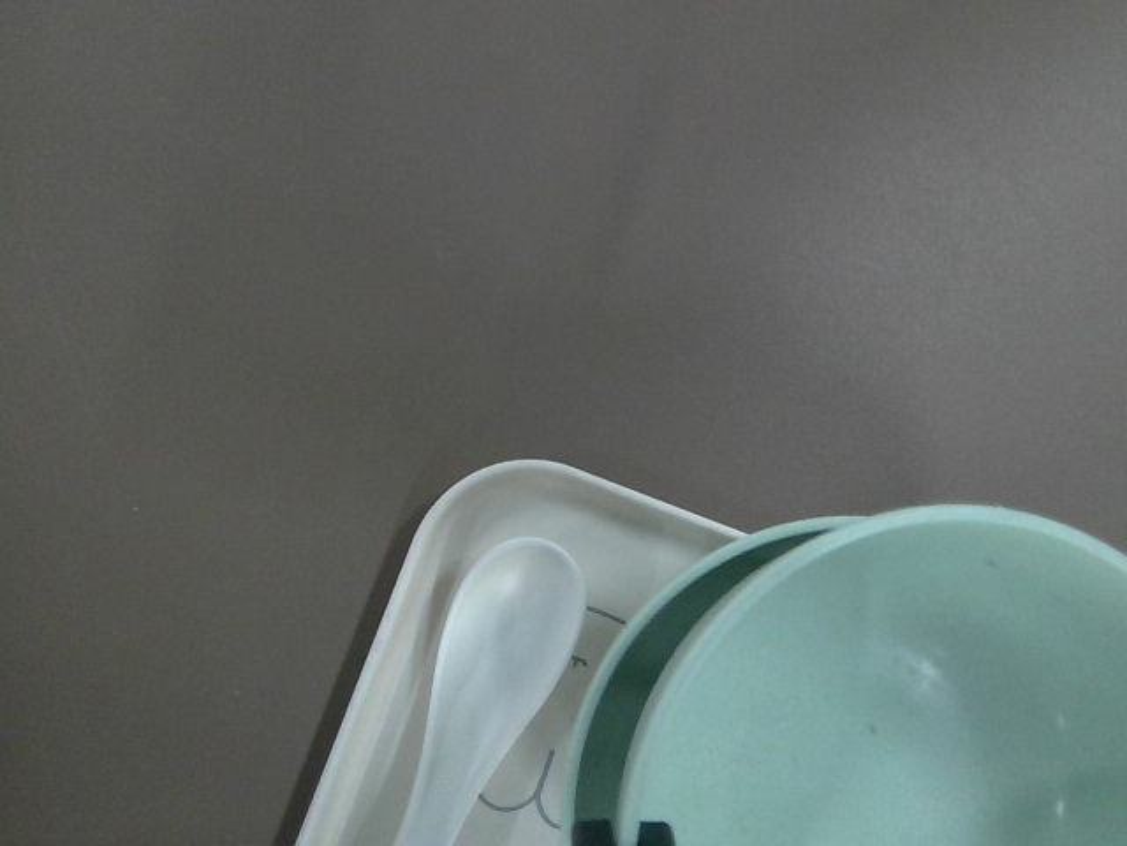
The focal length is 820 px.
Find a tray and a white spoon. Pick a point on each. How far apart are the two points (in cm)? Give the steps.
Tray: pixel (631, 541), depth ≈ 24.3 cm
White spoon: pixel (515, 617), depth ≈ 22.7 cm
Offset in the image plane ≈ 3.8 cm
Depth offset = 24.3 - 22.7 = 1.6 cm
Total distance = sqrt(offset in the image plane^2 + depth offset^2) = sqrt(3.8^2 + 1.6^2) = 4.1 cm
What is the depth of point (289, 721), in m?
0.235
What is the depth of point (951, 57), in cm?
26.8
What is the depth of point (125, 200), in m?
0.241
